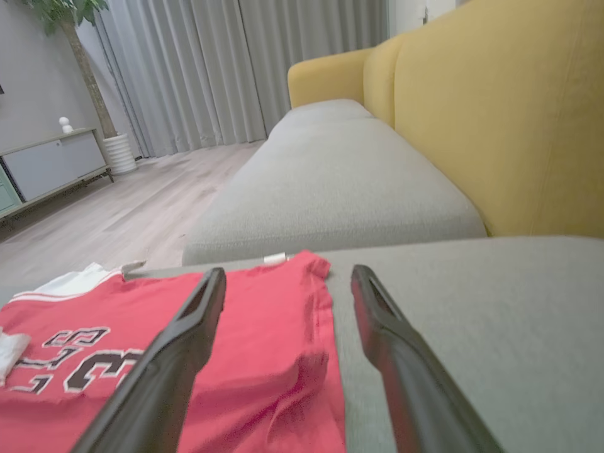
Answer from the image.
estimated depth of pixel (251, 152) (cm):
298.1
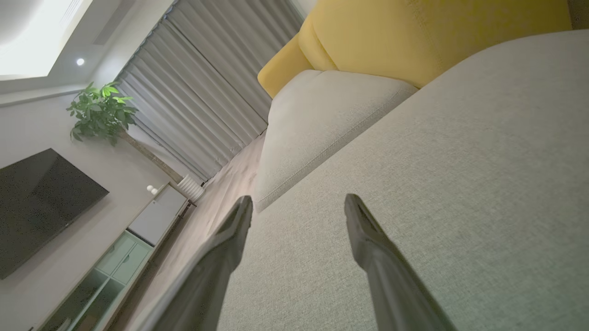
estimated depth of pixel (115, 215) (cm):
246.5
